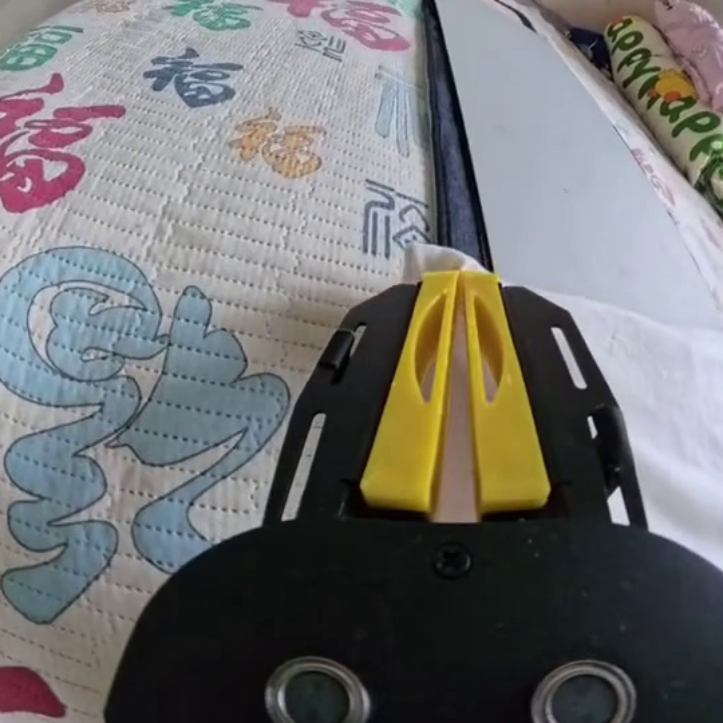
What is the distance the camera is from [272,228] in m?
0.364

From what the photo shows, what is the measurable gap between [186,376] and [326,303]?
142 mm

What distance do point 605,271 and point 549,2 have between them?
3.201 metres

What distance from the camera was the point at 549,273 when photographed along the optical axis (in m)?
0.460

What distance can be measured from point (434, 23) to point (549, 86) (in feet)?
1.410

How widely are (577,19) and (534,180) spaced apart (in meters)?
3.180

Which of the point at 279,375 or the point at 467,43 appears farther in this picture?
the point at 467,43

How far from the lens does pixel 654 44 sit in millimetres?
1395

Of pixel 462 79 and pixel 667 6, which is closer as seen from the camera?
pixel 462 79

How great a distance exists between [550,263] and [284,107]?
17.07 inches

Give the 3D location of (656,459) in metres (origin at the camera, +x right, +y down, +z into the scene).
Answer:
(0.313, 0.130, 0.334)

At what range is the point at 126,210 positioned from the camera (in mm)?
320

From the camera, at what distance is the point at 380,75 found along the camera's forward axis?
557 millimetres

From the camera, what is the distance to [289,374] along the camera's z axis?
0.325 m

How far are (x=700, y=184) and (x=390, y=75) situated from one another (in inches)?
84.56

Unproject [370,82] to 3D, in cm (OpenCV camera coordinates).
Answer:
(-1.0, -46.7, 53.2)

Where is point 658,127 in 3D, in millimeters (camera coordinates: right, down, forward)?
(1731, -1339, 1456)

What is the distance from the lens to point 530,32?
123.6 cm

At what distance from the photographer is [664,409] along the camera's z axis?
0.365 m

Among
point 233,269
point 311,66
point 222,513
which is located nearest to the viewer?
point 222,513

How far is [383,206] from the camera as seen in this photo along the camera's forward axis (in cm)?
42.5

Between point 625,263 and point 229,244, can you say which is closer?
point 229,244

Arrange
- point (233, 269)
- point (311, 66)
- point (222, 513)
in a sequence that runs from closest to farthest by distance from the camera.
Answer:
point (222, 513) < point (233, 269) < point (311, 66)
